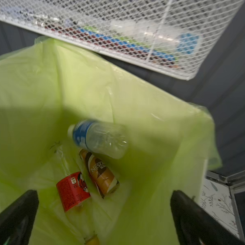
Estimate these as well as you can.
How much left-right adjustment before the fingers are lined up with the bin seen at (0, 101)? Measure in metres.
left by 0.160 m
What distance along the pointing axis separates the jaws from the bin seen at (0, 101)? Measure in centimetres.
around 14.3 cm
